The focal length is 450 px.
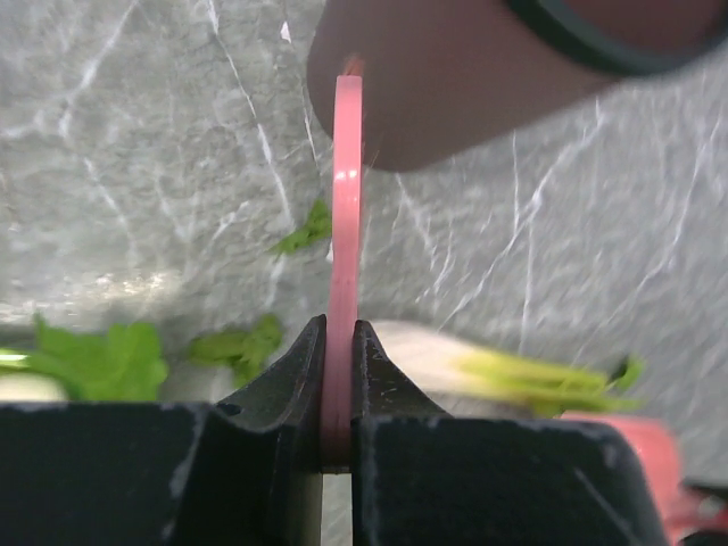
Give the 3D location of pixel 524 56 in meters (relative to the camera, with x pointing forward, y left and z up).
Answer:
(0.197, -0.073, 0.098)

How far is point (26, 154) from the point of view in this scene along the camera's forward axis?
1.019 ft

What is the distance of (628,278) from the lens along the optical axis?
512 mm

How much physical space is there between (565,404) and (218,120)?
413 millimetres

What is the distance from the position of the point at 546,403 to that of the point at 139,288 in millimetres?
379

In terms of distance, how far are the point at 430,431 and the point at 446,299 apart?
0.399 m

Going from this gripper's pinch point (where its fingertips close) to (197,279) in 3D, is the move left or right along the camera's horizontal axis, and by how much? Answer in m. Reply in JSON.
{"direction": "left", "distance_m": 0.123}

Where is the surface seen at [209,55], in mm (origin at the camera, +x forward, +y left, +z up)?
(357, 123, 179)

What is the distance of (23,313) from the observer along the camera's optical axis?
1.005 ft

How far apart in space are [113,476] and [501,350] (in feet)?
1.465

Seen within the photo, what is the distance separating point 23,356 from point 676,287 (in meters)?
0.643

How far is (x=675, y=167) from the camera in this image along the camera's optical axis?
54.8 cm

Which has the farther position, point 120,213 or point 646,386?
point 646,386

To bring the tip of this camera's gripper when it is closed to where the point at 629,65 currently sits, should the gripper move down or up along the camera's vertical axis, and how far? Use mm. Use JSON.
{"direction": "up", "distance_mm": 105}

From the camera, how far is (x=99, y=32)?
33.0 centimetres

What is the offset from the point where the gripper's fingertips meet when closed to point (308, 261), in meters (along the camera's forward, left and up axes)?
(0.230, 0.040, 0.030)

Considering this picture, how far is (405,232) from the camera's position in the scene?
0.413m

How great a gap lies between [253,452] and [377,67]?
0.266 metres

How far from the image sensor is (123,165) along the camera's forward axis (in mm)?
332

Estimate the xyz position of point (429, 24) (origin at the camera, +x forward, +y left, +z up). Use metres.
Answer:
(0.213, -0.032, 0.121)

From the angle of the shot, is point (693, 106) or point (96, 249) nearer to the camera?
point (96, 249)

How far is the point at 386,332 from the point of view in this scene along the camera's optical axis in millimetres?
363

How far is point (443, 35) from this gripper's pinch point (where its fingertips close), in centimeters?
15.4

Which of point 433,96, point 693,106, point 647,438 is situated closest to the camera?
point 433,96

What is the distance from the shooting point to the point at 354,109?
16.3 cm

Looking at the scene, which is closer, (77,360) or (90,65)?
(77,360)

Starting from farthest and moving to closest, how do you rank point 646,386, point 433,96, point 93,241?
1. point 646,386
2. point 93,241
3. point 433,96
